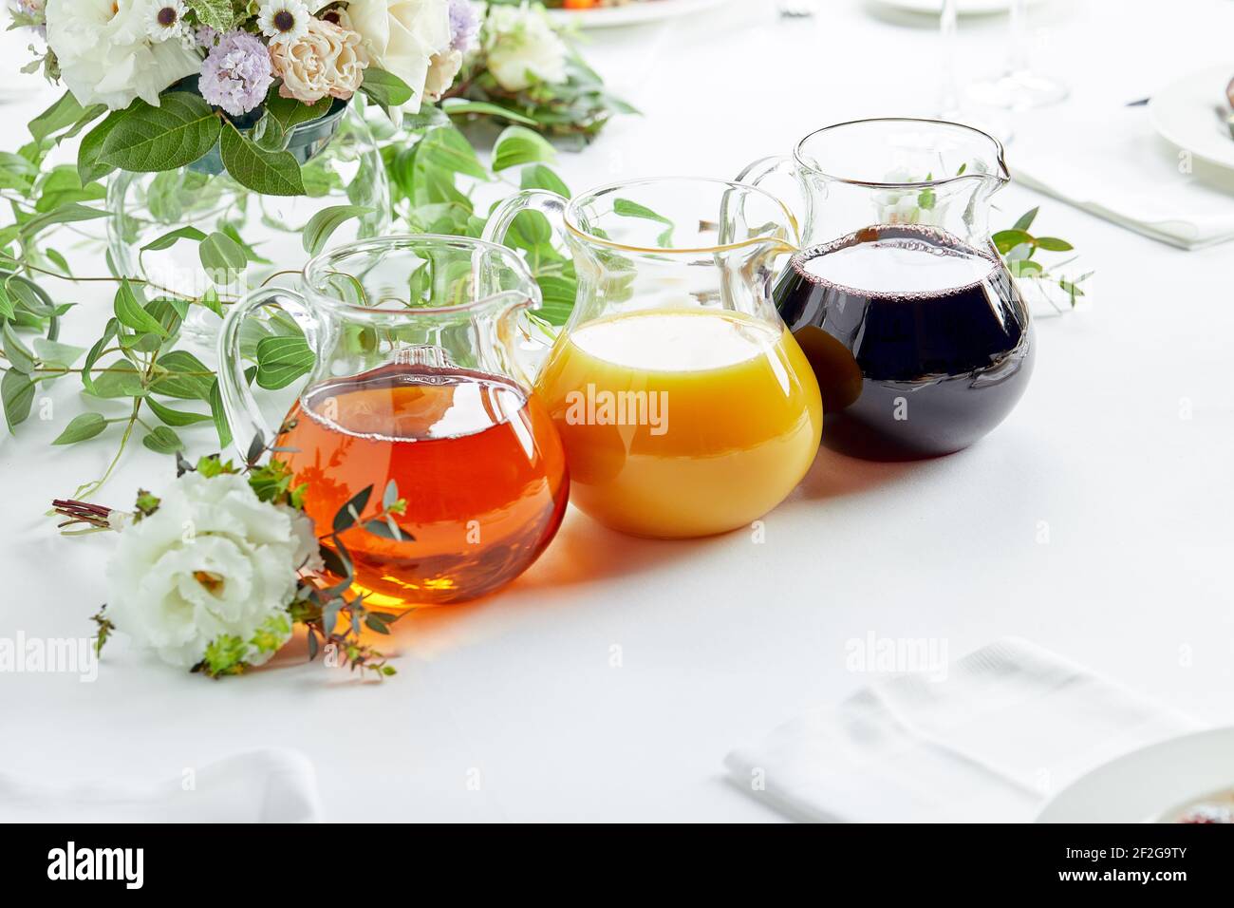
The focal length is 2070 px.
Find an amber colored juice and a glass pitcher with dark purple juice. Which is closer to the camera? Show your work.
Amber colored juice: pixel (439, 473), depth ≈ 93.2 cm
Glass pitcher with dark purple juice: pixel (902, 287), depth ≈ 105.7 cm
Depths: 93.2 < 105.7
Closer: amber colored juice
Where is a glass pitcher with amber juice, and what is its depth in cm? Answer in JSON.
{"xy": [416, 414], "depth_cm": 95.0}
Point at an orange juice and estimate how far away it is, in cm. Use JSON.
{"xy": [682, 418], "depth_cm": 98.6}
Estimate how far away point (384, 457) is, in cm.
93.2
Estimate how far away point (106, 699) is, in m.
0.925
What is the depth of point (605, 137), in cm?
161.7
